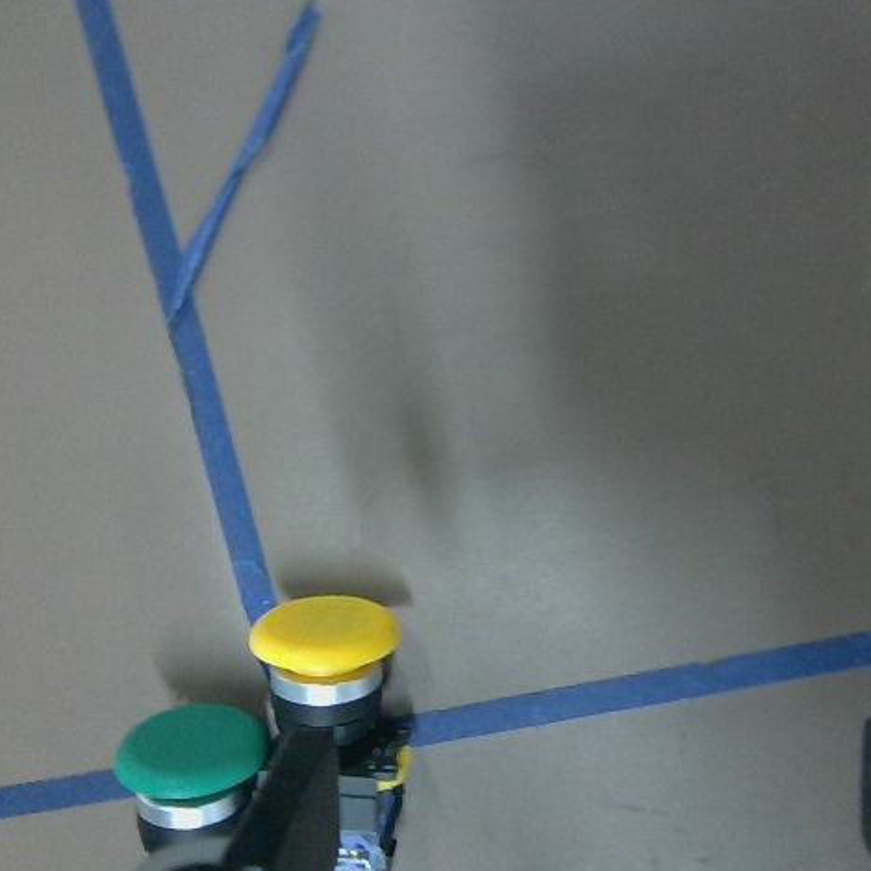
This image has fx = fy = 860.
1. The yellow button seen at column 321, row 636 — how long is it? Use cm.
4.0 cm
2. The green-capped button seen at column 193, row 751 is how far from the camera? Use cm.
23.6 cm
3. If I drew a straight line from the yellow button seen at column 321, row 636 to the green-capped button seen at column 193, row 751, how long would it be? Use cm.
4.9 cm
